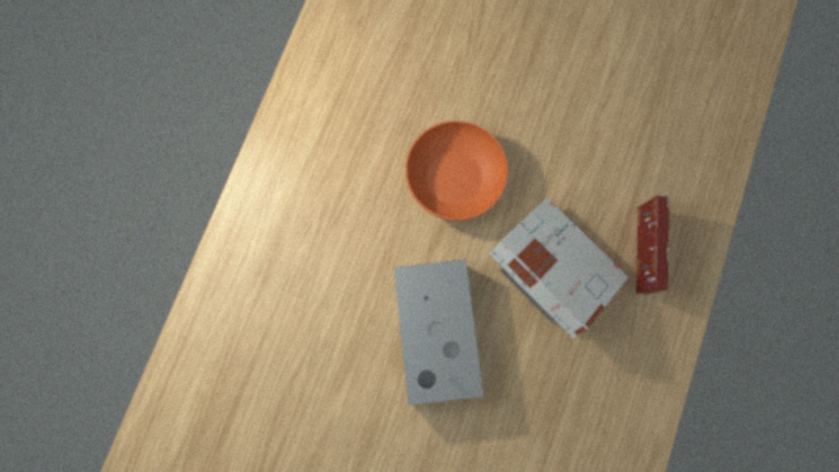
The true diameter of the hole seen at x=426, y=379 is 2.1 cm.
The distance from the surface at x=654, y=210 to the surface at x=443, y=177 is 25.9 cm.
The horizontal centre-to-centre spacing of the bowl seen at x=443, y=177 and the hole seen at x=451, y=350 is 21.7 cm.
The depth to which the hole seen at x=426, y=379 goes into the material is 3.6 cm.
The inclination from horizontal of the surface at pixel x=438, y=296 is 0 degrees.
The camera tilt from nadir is 10 degrees.
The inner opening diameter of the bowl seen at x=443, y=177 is 12.2 cm.
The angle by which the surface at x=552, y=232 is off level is 27 degrees.
